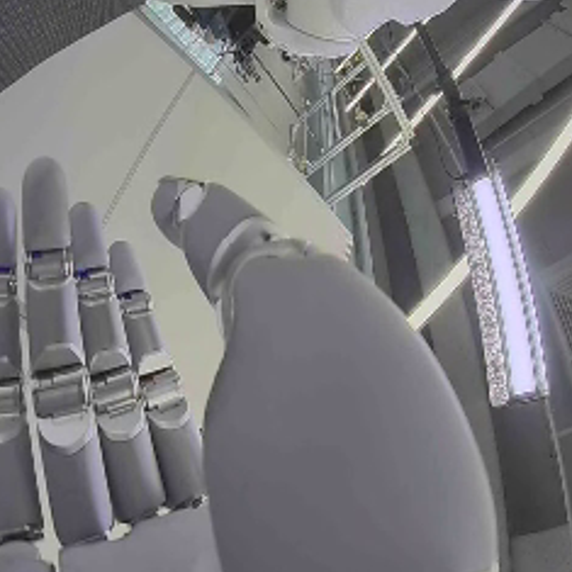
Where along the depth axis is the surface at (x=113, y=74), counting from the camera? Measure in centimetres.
102.7 cm, roughly.

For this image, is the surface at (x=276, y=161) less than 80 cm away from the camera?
no

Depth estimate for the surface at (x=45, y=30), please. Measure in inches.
Roughly 11.5 in.

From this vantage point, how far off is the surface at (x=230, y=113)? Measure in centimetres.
Maybe 130.8 cm.

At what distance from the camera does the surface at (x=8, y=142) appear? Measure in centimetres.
About 79.8 cm from the camera.

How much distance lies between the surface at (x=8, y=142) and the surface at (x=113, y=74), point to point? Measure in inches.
17.1 in

